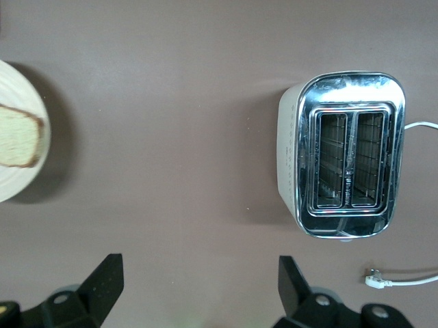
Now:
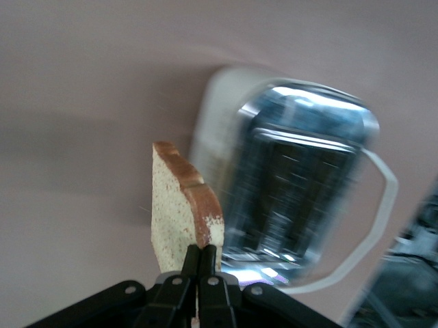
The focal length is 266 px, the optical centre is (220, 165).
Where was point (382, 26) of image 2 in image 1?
[412, 20]
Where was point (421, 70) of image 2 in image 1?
out of view
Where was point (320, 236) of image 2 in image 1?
[389, 187]
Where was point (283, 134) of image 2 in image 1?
[328, 107]
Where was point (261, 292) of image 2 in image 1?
on the gripper
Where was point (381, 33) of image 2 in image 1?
[413, 26]
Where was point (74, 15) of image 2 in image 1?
[186, 82]
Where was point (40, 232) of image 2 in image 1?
[177, 232]
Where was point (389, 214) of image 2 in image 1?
out of view
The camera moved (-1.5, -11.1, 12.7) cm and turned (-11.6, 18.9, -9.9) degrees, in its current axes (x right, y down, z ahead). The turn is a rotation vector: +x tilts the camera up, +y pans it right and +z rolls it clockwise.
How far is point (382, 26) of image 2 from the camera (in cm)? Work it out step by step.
Same point in image 1: (412, 20)
Lens distortion: small
Corrected for the turn = (412, 20) rotated by (11.6, -18.9, 9.9) degrees = (338, 4)
Shift in x = 338 − 382 = -44 px
Pixels from centre = 338 − 220 = 118 px
Depth = (focal length × move right − pixels from centre × move ahead) / shift = (266 × (-1.5) − 118 × 12.7) / (-44) = (-399 − 1498.6) / (-44) = -1897.6 / (-44) = 43.1 cm
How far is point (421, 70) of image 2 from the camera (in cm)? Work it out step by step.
Same point in image 1: out of view, so can't triangulate
Depth by eye ≈ 48.2 cm
